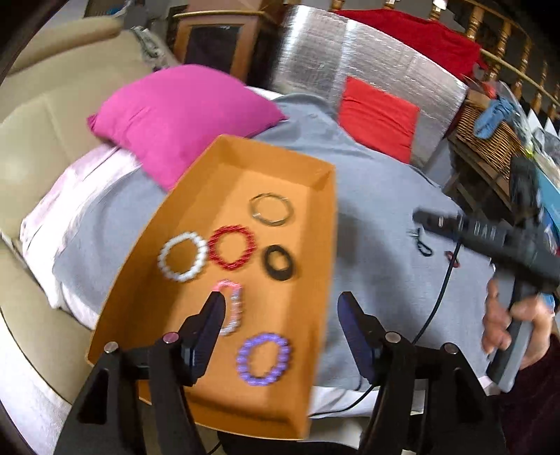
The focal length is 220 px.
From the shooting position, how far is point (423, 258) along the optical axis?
34.9 centimetres

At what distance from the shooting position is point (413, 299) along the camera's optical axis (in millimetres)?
279

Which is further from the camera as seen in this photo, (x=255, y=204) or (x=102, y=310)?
(x=255, y=204)

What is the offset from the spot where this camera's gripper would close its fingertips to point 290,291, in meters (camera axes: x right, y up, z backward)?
(0.013, -0.025, -0.120)

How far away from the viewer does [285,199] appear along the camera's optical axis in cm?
33.4

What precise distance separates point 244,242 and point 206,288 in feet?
0.26

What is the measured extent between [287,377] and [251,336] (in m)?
0.06

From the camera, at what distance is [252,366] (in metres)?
0.19

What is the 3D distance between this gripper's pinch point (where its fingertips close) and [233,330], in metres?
0.11

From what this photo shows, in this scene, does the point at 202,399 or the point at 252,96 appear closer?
the point at 202,399

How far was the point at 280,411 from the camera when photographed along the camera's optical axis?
0.550 ft

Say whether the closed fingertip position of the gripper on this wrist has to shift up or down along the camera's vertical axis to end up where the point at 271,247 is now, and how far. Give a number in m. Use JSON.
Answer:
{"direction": "up", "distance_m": 0.026}

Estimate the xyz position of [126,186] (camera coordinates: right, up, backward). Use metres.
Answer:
(-0.266, 0.094, -0.295)

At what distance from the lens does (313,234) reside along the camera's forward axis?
0.960 feet

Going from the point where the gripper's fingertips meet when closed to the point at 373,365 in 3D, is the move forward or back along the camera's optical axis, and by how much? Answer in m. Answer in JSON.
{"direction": "back", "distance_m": 0.066}

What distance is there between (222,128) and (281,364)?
38.0cm

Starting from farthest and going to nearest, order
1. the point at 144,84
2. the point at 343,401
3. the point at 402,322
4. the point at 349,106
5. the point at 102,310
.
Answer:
the point at 349,106
the point at 144,84
the point at 402,322
the point at 343,401
the point at 102,310

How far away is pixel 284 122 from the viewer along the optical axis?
54.1cm

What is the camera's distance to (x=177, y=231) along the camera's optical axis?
26.2 cm

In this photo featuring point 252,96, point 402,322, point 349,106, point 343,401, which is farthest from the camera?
point 349,106

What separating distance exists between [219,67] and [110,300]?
1.05 m

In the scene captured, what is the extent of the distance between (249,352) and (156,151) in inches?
12.35

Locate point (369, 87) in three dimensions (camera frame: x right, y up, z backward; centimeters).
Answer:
(44.1, 75.0, -78.7)

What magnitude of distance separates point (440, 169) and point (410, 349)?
55.62 inches

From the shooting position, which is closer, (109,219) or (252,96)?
(109,219)

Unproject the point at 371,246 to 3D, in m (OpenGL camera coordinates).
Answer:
(0.154, -0.011, -0.336)

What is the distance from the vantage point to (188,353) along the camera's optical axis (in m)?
0.07
